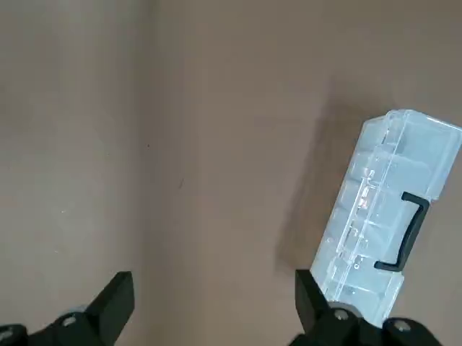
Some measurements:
- required lateral move for the closed box seen at (382,217): right
- end effector to the closed box seen at (382,217) axial: 12.4in
